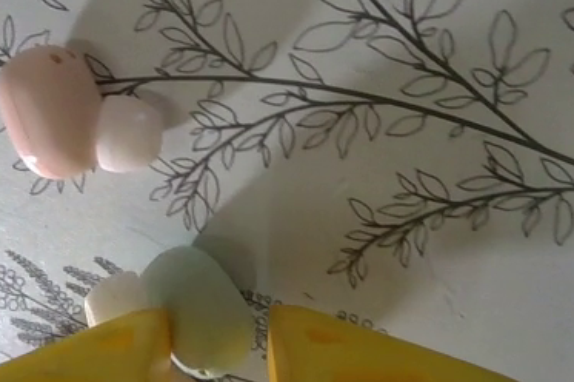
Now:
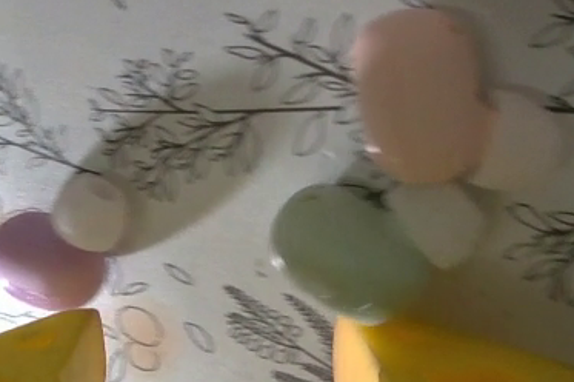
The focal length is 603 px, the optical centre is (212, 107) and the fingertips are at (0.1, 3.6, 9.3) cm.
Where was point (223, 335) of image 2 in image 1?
out of view
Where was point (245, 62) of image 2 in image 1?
out of view
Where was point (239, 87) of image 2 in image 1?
out of view
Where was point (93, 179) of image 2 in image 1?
out of view
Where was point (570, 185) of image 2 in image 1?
[182, 137]
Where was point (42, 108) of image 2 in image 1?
out of view
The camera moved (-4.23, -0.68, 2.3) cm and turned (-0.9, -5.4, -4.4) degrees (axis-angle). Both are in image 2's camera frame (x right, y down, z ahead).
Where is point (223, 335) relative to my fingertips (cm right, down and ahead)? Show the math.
Same point in image 1: out of view, so can't triangulate
Estimated depth ≈ 10.3 cm
Right of the camera = (x − centre x) × depth / focal length = (223 − 212) × 10.3 / 603 = 0.2 cm
Down from the camera = (y − centre y) × depth / focal length = (335 − 107) × 10.3 / 603 = 3.9 cm
From the fingertips = (right, down, depth) − fingertips = (0.2, 3.9, 10.3) − (0.1, 3.6, 9.3) = (0.1, 0.3, 1.0) cm
Between the fingers? maybe
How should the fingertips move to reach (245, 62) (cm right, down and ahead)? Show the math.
Same point in image 1: out of view, so can't triangulate
Estimated depth ≈ 9.0 cm
Right of the camera = (x − centre x) × depth / focal length = (245 − 212) × 9.0 / 603 = 0.5 cm
Down from the camera = (y − centre y) × depth / focal length = (62 − 107) × 9.0 / 603 = -0.7 cm
From the fingertips = (right, down, depth) − fingertips = (0.5, -0.7, 9.0) − (0.1, 3.6, 9.3) = (0.4, -4.3, -0.3) cm
Between the fingers? no
